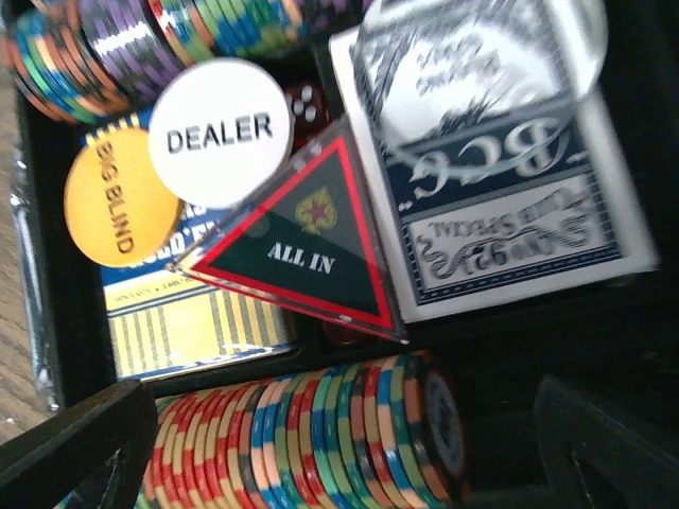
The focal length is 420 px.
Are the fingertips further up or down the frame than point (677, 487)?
up

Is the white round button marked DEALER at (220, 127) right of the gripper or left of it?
left

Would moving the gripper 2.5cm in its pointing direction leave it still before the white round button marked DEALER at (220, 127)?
yes

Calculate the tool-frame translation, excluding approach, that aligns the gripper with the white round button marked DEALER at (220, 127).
3.9cm to the left, 5.3cm up

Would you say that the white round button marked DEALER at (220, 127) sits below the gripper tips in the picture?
no

